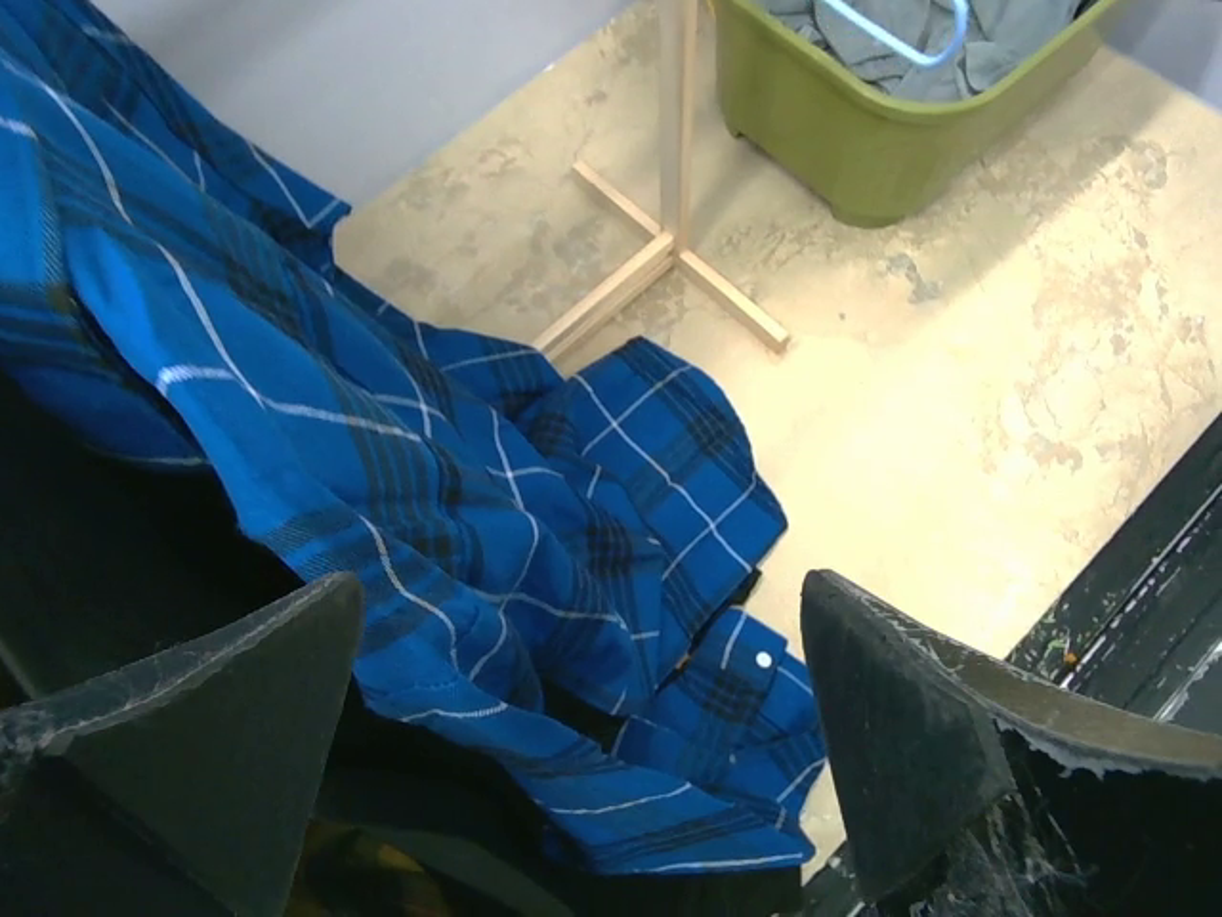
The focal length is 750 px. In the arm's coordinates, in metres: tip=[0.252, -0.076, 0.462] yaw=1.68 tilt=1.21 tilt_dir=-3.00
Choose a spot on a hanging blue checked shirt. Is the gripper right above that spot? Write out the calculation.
Hanging blue checked shirt: at (554, 763)
Spot straight below the gripper: (654, 712)
Gap right in the picture ≈ -0.026 m
Gap up in the picture ≈ -0.032 m
Picture right, in the arm's axes = (cos(yaw), sin(yaw)) = (cos(1.68), sin(1.68)) = (-0.109, 0.994)
Picture up, in the arm's axes = (-sin(yaw), cos(yaw)) = (-0.994, -0.109)
Move = gap right × picture right + gap up × picture up = -0.026 × (-0.109, 0.994) + (-0.032) × (-0.994, -0.109) = (0.035, -0.022) m
Target = tip + move = (0.252, -0.076) + (0.035, -0.022) = (0.287, -0.098) m
Distance to move = √(0.035² + (-0.022)²) = 0.041 m
Lined up (within 0.02 m)? 0.041 ≥ 0.02, so no
